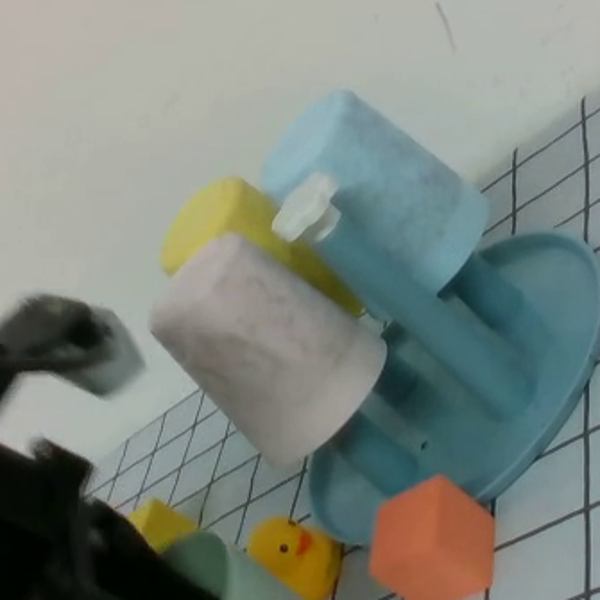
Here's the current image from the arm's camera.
Width-wise, the orange cube at 434,545 comes in at five centimetres.
In this photo, of the duck at 298,554 and the orange cube at 434,545, the one closer to the camera is the orange cube.
